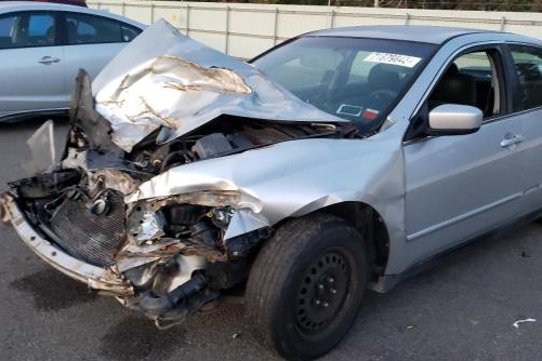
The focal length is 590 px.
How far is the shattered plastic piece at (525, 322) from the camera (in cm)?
353.9
